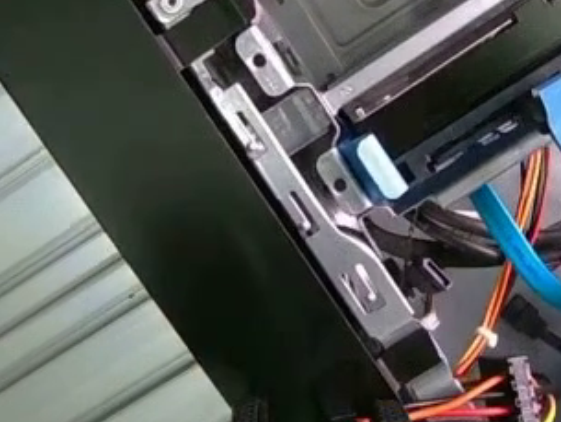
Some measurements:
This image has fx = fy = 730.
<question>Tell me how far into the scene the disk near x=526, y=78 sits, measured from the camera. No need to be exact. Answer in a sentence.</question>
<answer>The camera's distance to the disk near x=526, y=78 comes out to 0.18 metres.</answer>
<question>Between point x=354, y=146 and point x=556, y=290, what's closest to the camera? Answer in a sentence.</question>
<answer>From the camera's viewpoint, the closer of point x=354, y=146 and point x=556, y=290 is point x=354, y=146.</answer>
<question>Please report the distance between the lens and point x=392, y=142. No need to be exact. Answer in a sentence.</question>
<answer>Seen from the camera, point x=392, y=142 lies at a depth of 0.18 metres.</answer>
